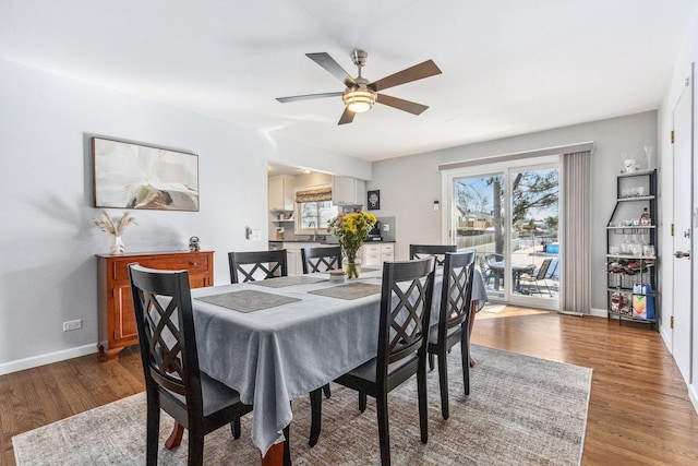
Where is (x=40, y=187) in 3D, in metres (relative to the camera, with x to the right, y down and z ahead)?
(-2.47, -0.37, 2.78)

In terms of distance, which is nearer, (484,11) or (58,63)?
(484,11)

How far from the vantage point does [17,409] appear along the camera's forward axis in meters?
2.12

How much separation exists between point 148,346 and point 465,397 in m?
1.88

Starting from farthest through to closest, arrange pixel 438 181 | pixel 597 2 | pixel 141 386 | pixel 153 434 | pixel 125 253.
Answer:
pixel 438 181
pixel 125 253
pixel 141 386
pixel 597 2
pixel 153 434

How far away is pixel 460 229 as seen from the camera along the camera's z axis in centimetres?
549

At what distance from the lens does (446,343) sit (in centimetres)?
204

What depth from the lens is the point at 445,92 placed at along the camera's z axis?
3244mm

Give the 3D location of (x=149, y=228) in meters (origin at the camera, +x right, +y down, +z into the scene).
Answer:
(-1.96, -0.04, 3.41)

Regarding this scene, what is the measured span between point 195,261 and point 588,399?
336cm

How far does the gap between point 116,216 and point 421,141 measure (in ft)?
12.7

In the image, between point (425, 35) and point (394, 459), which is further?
point (425, 35)

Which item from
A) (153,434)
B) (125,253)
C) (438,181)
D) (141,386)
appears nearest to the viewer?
(153,434)

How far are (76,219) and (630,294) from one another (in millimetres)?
5641

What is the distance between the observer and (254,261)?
8.32ft

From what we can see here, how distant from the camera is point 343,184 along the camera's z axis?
6293 millimetres

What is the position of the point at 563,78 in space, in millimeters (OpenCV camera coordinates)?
(1832, -1324, 2957)

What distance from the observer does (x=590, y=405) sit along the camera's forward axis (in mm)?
2141

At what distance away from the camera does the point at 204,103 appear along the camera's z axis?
3.48m

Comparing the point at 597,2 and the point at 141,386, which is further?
the point at 141,386

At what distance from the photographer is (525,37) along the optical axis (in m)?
2.33

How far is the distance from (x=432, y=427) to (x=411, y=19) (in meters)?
2.40

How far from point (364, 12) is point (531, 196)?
3.74m
